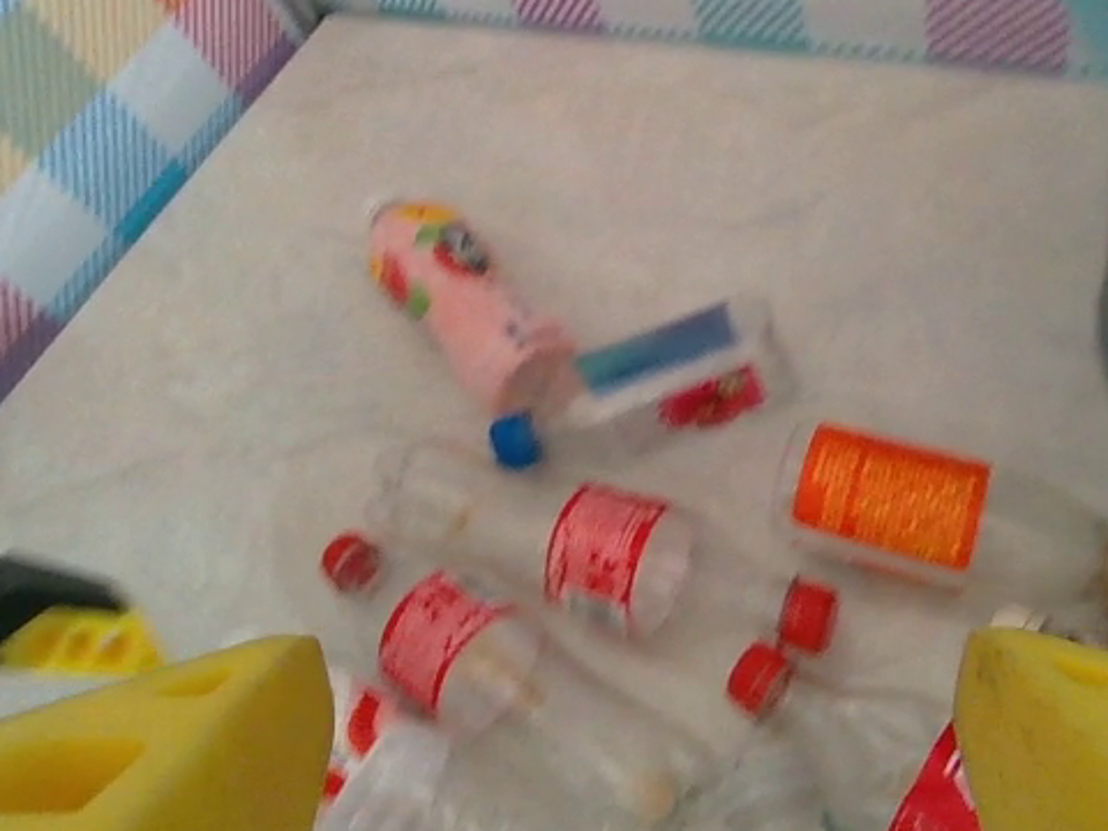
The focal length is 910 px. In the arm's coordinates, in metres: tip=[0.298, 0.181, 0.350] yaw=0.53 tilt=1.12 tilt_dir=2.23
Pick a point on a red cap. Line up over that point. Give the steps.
Red cap: at (762, 670)
Spot straight below the gripper: below the image
Gap right in the image: about -0.024 m
Gap up in the image: about 0.086 m
Image right, in the arm's axes = (cos(yaw), sin(yaw)) = (cos(0.53), sin(0.53)) = (0.863, 0.506)
Image up, in the arm's axes = (-sin(yaw), cos(yaw)) = (-0.506, 0.863)
Move = gap right * image right + gap up * image up = -0.024 * (0.863, 0.506) + 0.086 * (-0.506, 0.863) = (-0.064, 0.062) m
Goal = tip + move = (0.298, 0.181) + (-0.064, 0.062) = (0.234, 0.243) m
Length of the move = sqrt((-0.064)^2 + 0.062^2) = 0.089 m
Lined up before the move (within 0.02 m)? 0.089 >= 0.02, so no
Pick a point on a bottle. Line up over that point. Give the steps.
Bottle: at (885, 506)
Spot straight below the gripper: below the image
Gap right in the image: about 0.036 m
Gap up in the image: about 0.142 m
Image right, in the arm's axes = (cos(yaw), sin(yaw)) = (cos(0.53), sin(0.53)) = (0.863, 0.506)
Image up, in the arm's axes = (-sin(yaw), cos(yaw)) = (-0.506, 0.863)
Move = gap right * image right + gap up * image up = 0.036 * (0.863, 0.506) + 0.142 * (-0.506, 0.863) = (-0.041, 0.141) m
Goal = tip + move = (0.298, 0.181) + (-0.041, 0.141) = (0.257, 0.322) m
Length of the move = sqrt((-0.041)^2 + 0.141^2) = 0.147 m
Lined up before the move (within 0.02 m)? 0.147 >= 0.02, so no
